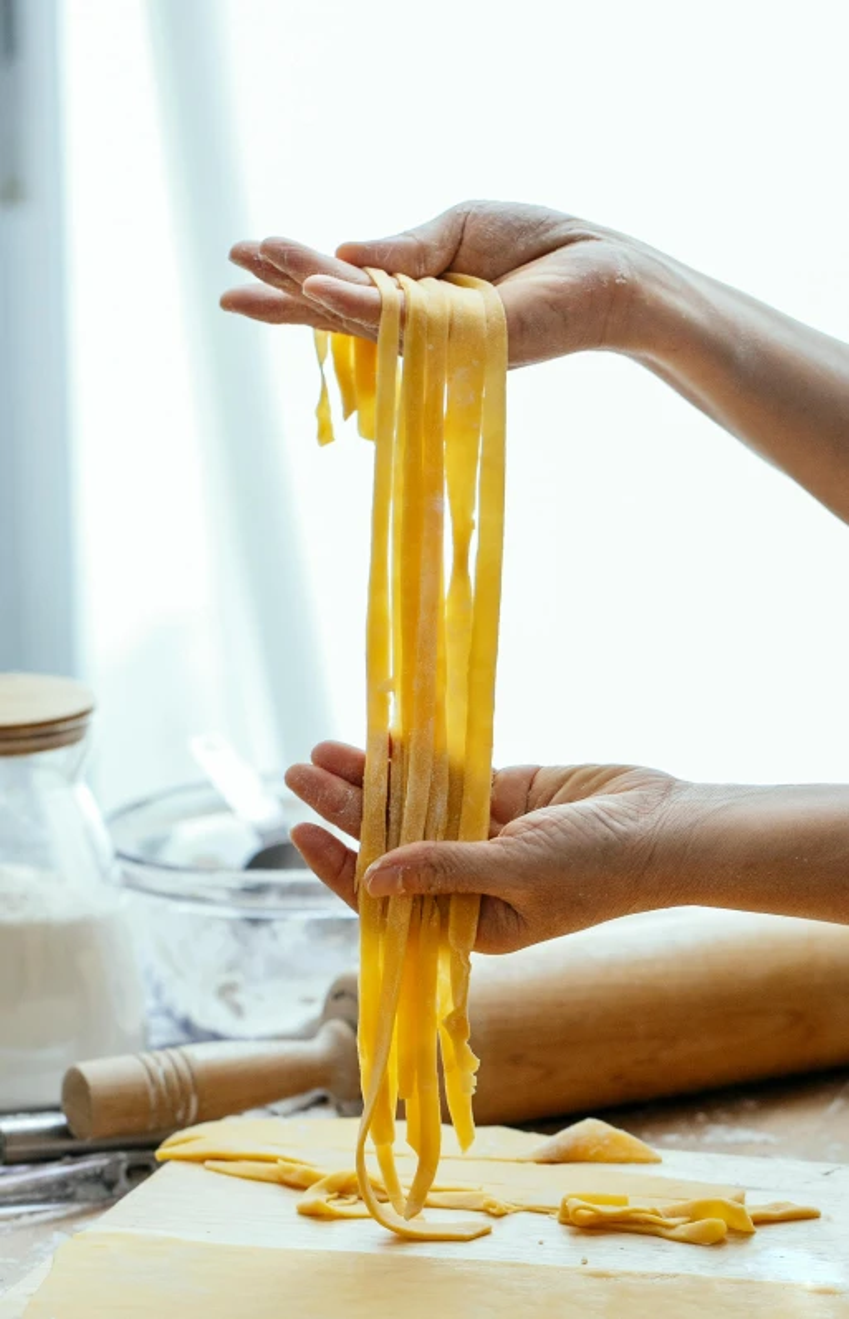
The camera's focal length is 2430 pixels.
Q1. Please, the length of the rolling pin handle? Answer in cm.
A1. About 12.0cm.

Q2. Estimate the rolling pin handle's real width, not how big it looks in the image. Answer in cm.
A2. About 3.0cm.

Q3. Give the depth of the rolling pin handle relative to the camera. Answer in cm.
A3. About 98.7cm.

